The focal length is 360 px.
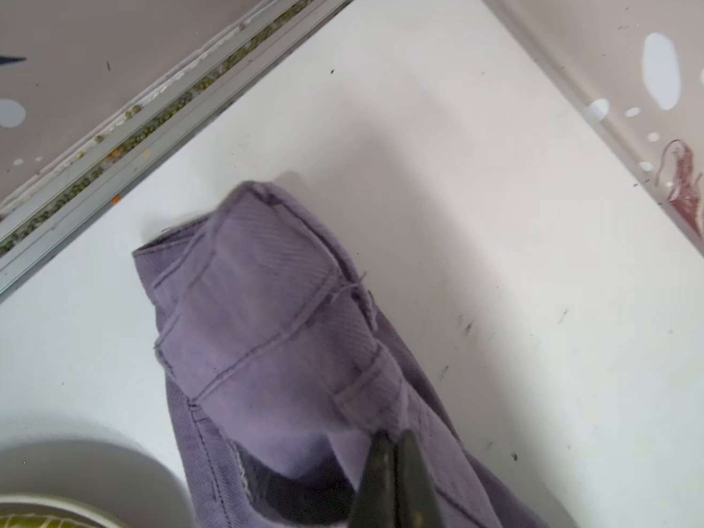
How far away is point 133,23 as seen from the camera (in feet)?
0.816

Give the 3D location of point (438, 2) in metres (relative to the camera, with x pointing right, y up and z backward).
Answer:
(0.076, 0.212, -0.294)

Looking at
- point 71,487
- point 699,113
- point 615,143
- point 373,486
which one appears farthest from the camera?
point 615,143

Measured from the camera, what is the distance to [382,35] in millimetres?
284

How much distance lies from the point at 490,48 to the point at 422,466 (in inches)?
12.91

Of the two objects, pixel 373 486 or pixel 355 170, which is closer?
pixel 373 486

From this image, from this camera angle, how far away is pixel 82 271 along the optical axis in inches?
9.63

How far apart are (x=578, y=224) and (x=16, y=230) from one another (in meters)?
0.439

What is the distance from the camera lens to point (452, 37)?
29.4 cm

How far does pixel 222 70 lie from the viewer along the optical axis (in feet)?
1.037

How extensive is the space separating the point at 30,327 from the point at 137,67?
7.03 inches

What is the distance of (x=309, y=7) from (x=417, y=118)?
14.8 cm

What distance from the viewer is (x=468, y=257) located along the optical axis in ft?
0.924

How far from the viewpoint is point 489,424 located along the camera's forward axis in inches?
10.80

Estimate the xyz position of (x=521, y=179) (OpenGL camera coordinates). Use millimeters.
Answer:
(147, 69, -294)

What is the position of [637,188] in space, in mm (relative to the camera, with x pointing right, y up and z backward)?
(271, 67, -311)

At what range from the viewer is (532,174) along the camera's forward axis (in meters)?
0.296

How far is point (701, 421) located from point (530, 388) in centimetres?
18.1

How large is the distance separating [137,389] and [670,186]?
0.486 metres

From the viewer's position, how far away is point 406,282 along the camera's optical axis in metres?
0.273

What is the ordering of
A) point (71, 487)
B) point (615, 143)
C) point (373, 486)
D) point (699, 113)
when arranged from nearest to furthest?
point (373, 486) < point (71, 487) < point (699, 113) < point (615, 143)

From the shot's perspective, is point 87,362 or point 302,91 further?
point 302,91

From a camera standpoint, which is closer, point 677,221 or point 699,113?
point 699,113
